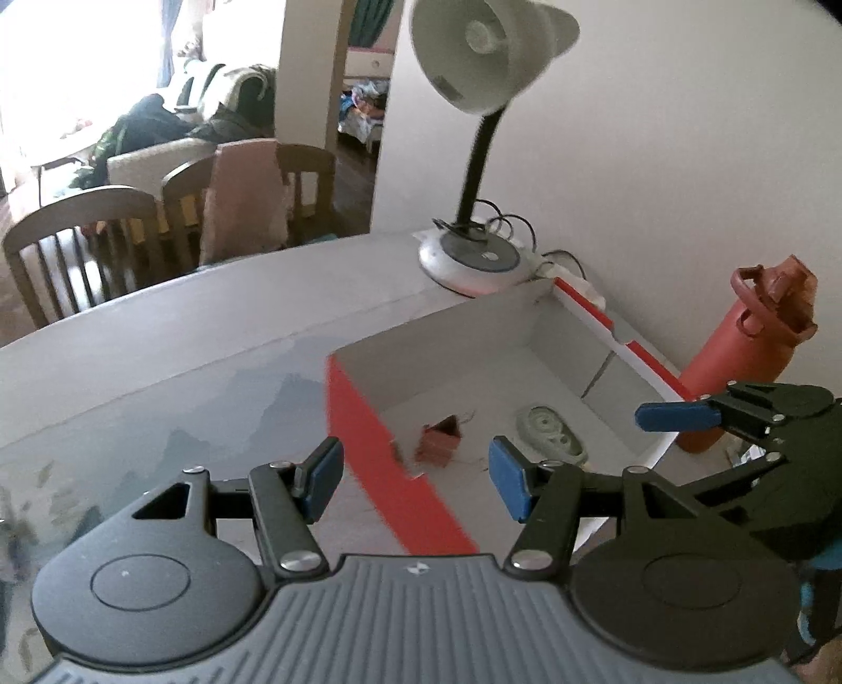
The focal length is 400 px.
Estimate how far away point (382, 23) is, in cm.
344.1
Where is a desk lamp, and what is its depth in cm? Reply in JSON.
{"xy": [474, 258], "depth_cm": 54.4}
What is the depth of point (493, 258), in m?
0.55
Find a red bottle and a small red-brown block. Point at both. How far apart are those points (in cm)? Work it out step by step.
Red bottle: at (737, 353), depth ≈ 29.7 cm
Small red-brown block: at (440, 437), depth ≈ 30.3 cm
Offset across the image ≈ 30.9 cm
Depth offset = 30.3 - 29.7 = 0.6 cm
Total distance = √(offset across the image² + depth offset²) = √(30.9² + 0.6²) = 30.9 cm
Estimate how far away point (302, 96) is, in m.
1.56
